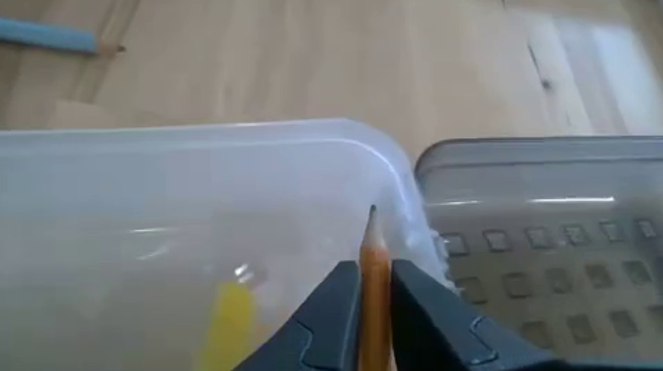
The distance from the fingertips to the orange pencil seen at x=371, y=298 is 0.015 metres.
